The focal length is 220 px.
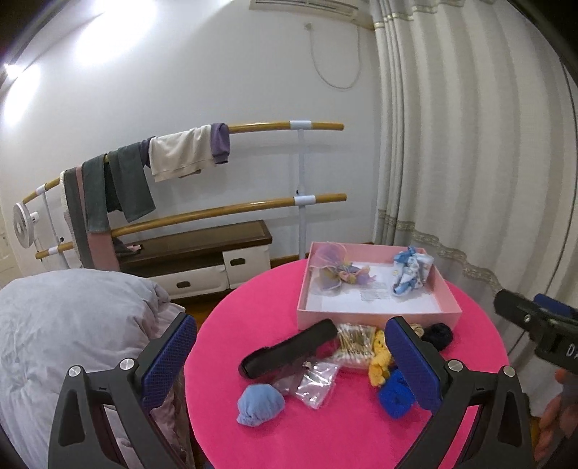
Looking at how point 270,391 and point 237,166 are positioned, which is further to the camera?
point 237,166

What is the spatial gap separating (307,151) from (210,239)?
0.90m

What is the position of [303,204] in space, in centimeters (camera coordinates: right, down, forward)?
(10.6, -26.5, 135.5)

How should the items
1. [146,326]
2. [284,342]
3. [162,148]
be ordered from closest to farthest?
1. [284,342]
2. [146,326]
3. [162,148]

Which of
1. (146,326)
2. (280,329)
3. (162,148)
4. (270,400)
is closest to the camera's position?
(270,400)

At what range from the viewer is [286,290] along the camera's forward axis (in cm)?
40.0

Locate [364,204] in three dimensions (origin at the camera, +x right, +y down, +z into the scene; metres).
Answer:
(0.675, -0.375, 1.836)

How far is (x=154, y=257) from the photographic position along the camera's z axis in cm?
120.1

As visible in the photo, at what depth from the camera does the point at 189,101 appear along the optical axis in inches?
43.61

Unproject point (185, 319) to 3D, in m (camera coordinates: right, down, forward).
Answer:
(-0.046, 0.033, 0.091)

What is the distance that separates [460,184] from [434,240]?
413mm

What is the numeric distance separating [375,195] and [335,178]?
428 millimetres

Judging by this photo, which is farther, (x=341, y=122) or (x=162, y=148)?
(x=341, y=122)

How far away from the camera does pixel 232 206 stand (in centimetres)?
124.3

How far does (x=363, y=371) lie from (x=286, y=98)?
5.090ft

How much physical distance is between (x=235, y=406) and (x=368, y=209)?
6.269ft

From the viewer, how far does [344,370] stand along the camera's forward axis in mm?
249

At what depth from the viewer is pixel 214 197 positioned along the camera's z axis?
1487 millimetres

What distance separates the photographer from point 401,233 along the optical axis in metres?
1.45

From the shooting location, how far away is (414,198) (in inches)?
50.90

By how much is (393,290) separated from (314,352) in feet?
0.66

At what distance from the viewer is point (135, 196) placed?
104.7cm

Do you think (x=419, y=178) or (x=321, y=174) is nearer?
(x=419, y=178)
